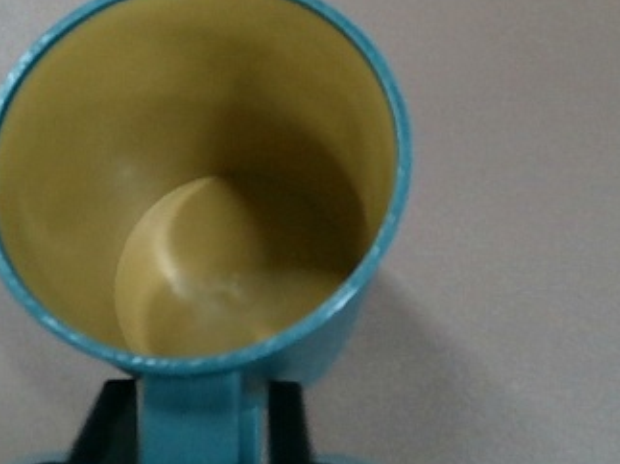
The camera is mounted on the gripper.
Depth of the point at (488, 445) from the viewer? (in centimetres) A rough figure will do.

21 centimetres

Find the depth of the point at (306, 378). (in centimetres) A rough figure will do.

20 centimetres

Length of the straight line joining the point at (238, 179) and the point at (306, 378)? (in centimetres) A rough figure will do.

6 centimetres

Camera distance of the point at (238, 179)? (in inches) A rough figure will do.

9 inches

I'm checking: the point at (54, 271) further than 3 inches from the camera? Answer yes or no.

yes

